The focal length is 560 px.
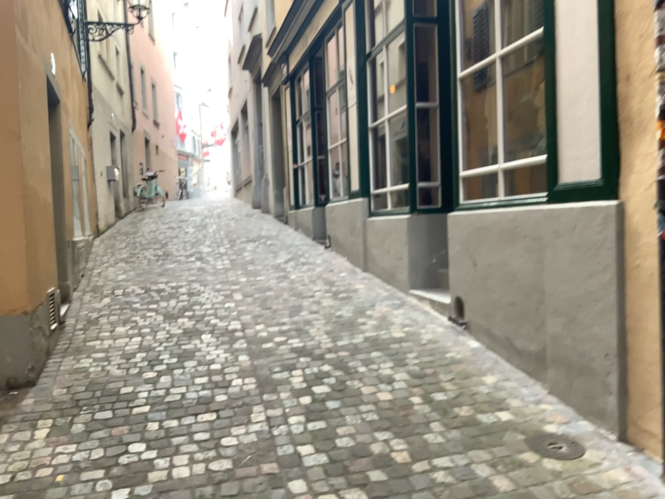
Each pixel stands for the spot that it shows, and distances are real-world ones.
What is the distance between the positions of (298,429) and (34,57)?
299 centimetres

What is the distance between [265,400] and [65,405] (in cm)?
112

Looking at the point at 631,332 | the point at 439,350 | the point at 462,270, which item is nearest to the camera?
the point at 631,332

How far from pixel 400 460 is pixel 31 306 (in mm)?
2723

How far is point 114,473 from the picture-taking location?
249cm

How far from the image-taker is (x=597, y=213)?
9.01 feet

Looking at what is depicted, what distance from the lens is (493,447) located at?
2.63 m

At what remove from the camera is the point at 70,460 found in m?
2.60

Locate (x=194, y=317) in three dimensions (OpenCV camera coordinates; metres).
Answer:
(-1.13, 0.58, 4.79)

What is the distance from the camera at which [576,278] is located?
2934mm

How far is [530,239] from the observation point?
3.34 metres

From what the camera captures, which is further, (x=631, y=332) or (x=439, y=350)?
(x=439, y=350)

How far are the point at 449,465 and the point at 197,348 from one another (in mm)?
2140

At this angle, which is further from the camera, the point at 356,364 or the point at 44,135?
the point at 44,135

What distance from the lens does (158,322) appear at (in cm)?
462

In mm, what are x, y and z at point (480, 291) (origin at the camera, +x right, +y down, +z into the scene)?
(1087, 293, 3963)

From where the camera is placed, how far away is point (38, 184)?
388cm

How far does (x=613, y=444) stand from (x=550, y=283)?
891 mm

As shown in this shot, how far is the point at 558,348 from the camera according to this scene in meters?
3.09

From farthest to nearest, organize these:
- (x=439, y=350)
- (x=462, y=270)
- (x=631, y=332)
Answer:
1. (x=462, y=270)
2. (x=439, y=350)
3. (x=631, y=332)

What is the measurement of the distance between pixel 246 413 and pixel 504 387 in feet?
4.90

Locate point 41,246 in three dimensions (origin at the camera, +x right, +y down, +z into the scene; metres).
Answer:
(-1.99, -0.02, 3.91)
